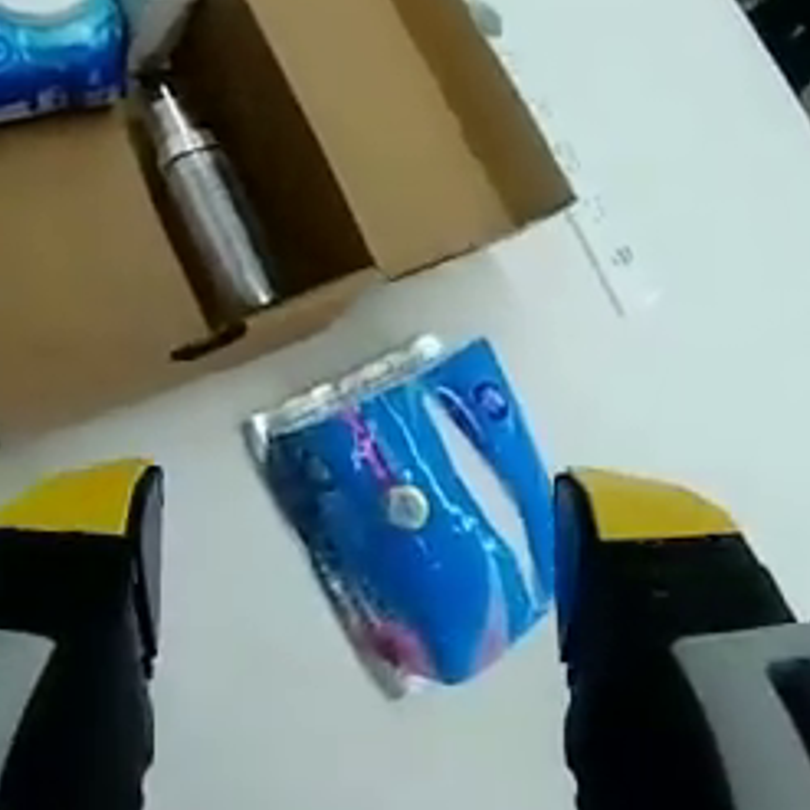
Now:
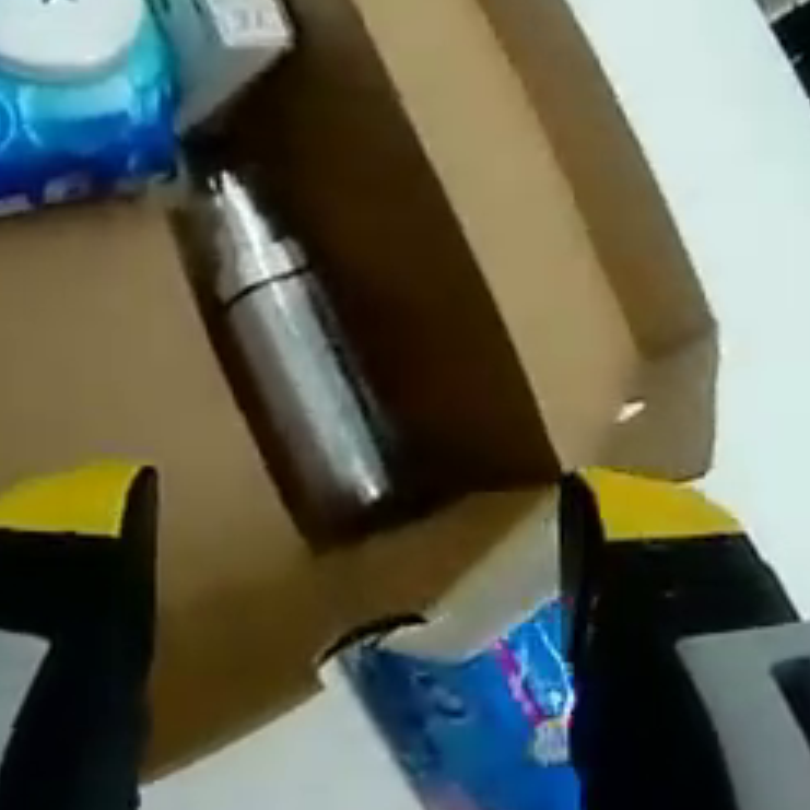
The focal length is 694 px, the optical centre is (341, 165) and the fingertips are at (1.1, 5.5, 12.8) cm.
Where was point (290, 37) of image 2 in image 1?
out of view
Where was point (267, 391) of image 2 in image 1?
[189, 229]
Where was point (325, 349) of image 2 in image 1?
[226, 197]
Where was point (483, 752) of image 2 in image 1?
[358, 527]
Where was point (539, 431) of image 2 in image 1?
[356, 233]
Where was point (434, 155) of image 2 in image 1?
[280, 55]
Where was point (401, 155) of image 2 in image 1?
[262, 59]
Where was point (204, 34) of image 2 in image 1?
out of view
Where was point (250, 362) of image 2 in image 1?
[179, 210]
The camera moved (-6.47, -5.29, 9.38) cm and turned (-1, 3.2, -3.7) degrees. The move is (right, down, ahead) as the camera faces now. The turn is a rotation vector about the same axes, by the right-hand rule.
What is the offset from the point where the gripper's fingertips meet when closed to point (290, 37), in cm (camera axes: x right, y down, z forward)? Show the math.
Same point in image 1: out of view, so can't triangulate
Estimated depth ~ 21.5 cm
Right of the camera = (x - centre x) * depth / focal length = (290 - 341) * 21.5 / 694 = -1.6 cm
Down from the camera = (y - centre y) * depth / focal length = (37 - 165) * 21.5 / 694 = -4.0 cm
From the fingertips = (right, down, depth) - fingertips = (-1.6, -4.0, 21.5) - (1.1, 5.5, 12.8) = (-2.7, -9.5, 8.7) cm
Between the fingers? no
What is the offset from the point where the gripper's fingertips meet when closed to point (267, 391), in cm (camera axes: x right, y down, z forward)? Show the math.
Same point in image 1: (189, 229)
Lens distortion: small
Corrected for the turn = (189, 229) rotated by (1, -3.2, 3.7) degrees = (145, 206)
Shift in y = 206 - 391 = -185 px
Pixels from centre = 206 - 165 = 41 px
Depth = (focal length * move down - pixels from centre * move ahead) / shift = (694 * (-5.29) - 41 * 9.38) / (-185) = (-3671.26 - 384.58) / (-185) = -4055.84 / (-185) = 21.9 cm
Right of the camera ~ -2.4 cm
Down from the camera ~ 7.5 cm
From the fingertips = (right, down, depth) - fingertips = (-2.4, 7.5, 21.9) - (1.1, 5.5, 12.8) = (-3.5, 2.0, 9.1) cm
Between the fingers? no
